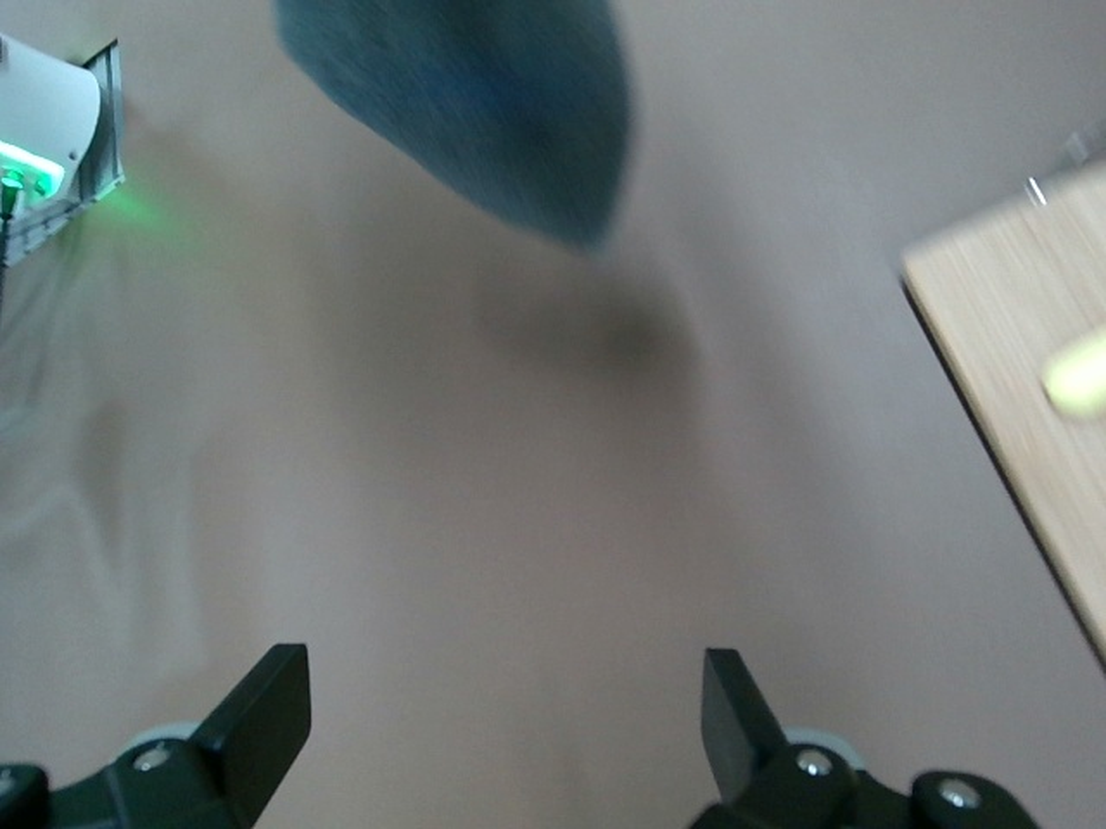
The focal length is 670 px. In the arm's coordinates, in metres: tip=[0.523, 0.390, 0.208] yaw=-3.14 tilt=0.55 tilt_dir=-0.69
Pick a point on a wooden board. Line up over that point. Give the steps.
Wooden board: at (1008, 285)
Where the gripper would land: (702, 609)
Gap right in the image ≈ 0.154 m
Gap up in the image ≈ 0.147 m
Image right, in the arm's axes = (cos(yaw), sin(yaw)) = (cos(-3.14), sin(-3.14)) = (-1.000, -0.002)
Image up, in the arm's axes = (-sin(yaw), cos(yaw)) = (0.002, -1.000)
Move = gap right × image right + gap up × image up = 0.154 × (-1.000, -0.002) + 0.147 × (0.002, -1.000) = (-0.154, -0.147) m
New position = tip + move = (0.523, 0.390) + (-0.154, -0.147) = (0.369, 0.243) m
Distance to move = √((-0.154)² + (-0.147)²) = 0.213 m
Lined up before the move (within 0.02 m)? 0.213 ≥ 0.02, so no
